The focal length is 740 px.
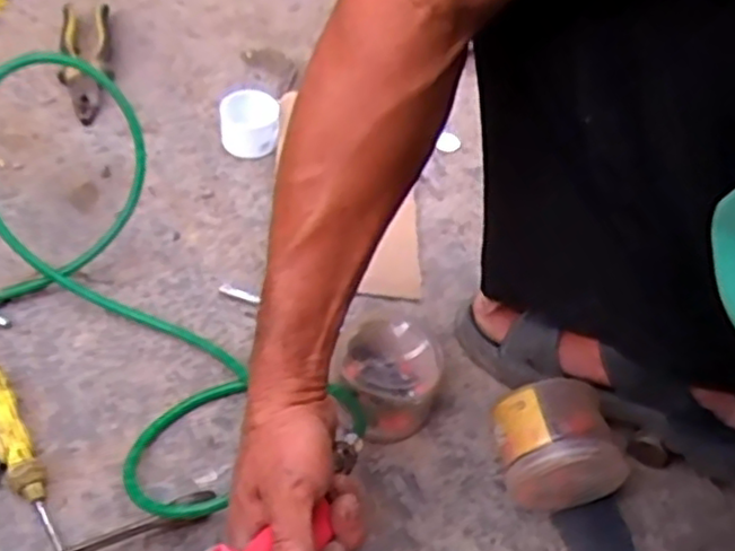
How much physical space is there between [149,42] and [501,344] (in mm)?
562

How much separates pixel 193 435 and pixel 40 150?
37.0cm

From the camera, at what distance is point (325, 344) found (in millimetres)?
431

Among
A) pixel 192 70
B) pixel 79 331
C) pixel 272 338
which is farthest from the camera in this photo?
pixel 192 70

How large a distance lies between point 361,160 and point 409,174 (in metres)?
0.035

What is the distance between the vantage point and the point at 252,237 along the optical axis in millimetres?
703

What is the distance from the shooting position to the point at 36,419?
1.803 feet

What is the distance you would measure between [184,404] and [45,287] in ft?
0.567

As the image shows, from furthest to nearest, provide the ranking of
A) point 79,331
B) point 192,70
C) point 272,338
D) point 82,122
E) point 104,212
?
point 192,70
point 82,122
point 104,212
point 79,331
point 272,338

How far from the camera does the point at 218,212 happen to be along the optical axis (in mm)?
724

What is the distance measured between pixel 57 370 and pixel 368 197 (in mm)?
323

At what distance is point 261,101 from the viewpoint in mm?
770

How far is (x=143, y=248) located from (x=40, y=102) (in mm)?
252

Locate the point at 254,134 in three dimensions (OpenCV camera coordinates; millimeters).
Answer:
(-116, -143, 761)

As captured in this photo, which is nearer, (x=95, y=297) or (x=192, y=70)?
(x=95, y=297)

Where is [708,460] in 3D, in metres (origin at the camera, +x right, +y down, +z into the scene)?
(0.258, 0.141, 0.576)

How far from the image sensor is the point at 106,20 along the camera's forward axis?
853 millimetres

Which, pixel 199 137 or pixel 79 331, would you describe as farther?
pixel 199 137

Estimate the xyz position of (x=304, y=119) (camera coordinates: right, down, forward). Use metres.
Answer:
(-0.035, -0.084, 0.405)

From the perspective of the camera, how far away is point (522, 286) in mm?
610

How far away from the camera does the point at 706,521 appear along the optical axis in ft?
1.921

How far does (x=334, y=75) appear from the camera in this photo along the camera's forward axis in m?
0.389

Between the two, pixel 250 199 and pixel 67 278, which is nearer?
pixel 67 278
